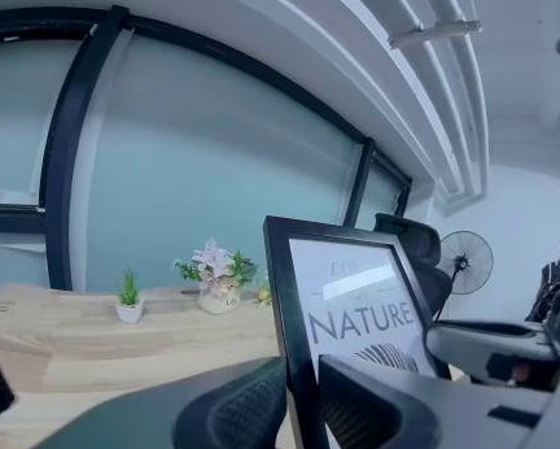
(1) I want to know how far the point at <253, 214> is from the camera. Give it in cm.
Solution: Roughly 109.3 centimeters.
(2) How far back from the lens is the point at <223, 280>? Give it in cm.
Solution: Roughly 48.7 centimeters.
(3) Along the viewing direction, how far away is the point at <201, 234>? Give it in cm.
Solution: Roughly 95.8 centimeters.
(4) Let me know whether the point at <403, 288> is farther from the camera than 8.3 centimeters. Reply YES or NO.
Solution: YES.
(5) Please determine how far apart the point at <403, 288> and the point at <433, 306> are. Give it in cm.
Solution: Roughly 69.8 centimeters.
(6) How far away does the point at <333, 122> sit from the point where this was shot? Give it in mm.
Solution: Roughly 1236 millimeters.
